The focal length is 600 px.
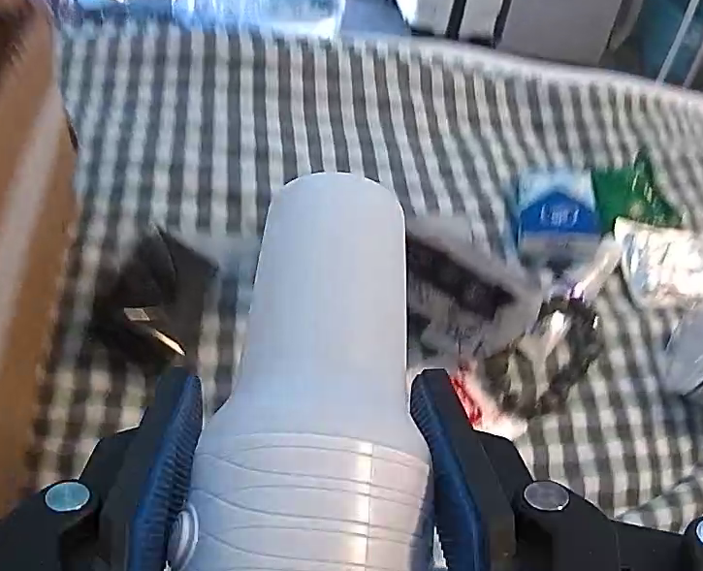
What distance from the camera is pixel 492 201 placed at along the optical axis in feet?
1.325

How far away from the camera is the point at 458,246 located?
0.281 m

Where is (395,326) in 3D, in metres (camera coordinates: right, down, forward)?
(0.009, 0.008, 0.118)

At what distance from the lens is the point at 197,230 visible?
348 mm

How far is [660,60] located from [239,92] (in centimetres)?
195.6

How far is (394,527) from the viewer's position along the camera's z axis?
8.8 centimetres

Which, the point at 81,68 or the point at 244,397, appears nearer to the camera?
the point at 244,397

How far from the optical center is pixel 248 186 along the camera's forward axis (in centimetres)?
37.3

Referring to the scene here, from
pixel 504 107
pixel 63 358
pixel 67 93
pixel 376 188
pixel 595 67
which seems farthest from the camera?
pixel 595 67

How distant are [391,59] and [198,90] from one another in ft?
0.493

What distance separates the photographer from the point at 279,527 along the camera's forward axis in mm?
84

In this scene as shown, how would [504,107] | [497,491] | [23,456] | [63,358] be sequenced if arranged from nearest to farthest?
[497,491], [23,456], [63,358], [504,107]

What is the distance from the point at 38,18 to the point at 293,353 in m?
0.221

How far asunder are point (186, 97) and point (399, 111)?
6.11 inches

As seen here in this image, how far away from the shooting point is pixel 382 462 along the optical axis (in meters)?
0.092

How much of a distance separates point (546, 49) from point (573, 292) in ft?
5.457

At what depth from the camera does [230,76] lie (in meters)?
0.410

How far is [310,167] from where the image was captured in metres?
0.390

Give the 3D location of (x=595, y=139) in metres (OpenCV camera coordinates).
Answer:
(0.200, -0.114, 0.447)

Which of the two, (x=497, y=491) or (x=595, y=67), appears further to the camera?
(x=595, y=67)

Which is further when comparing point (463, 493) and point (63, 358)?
point (63, 358)

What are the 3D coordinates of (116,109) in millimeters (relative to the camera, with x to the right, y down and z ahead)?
(-164, -123, 385)

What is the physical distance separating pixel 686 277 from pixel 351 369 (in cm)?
36.3
